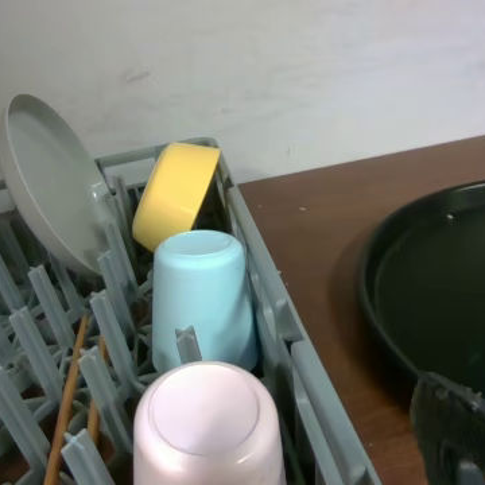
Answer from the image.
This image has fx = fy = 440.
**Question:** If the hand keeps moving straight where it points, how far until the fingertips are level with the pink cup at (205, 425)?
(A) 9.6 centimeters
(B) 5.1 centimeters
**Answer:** (B) 5.1 centimeters

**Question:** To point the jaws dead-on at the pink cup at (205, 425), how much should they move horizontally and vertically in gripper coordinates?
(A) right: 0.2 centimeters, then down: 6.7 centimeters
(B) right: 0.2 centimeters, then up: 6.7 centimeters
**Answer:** (A) right: 0.2 centimeters, then down: 6.7 centimeters

